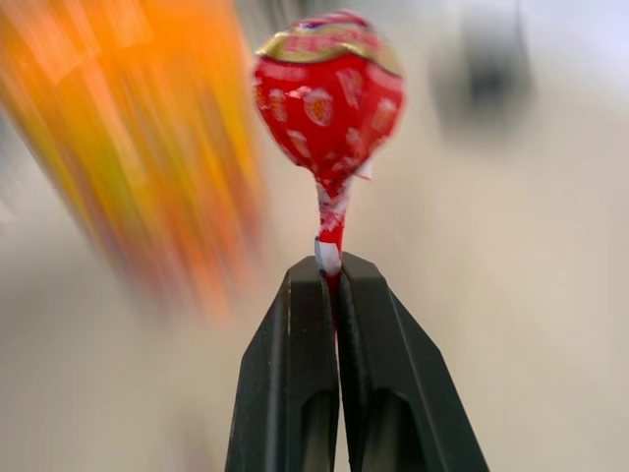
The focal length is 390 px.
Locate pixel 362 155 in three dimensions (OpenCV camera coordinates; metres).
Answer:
(0.011, -0.016, 0.078)

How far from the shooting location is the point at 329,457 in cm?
6.1

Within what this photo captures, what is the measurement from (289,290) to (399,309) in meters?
0.021

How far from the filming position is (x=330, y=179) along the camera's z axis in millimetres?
79

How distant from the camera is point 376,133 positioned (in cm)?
7.8

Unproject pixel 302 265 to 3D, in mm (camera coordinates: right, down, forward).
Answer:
(-2, 7, 88)

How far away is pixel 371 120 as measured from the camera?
7.6 cm

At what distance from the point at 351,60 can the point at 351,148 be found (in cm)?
1.6

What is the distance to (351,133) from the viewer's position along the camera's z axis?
76 millimetres

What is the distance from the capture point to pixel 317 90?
2.88 inches

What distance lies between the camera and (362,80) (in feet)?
0.241

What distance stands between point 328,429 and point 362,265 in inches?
1.42

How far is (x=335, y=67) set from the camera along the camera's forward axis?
7.2 centimetres

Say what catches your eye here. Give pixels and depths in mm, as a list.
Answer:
- red-wrapped lollipop [329,109]: 74 mm
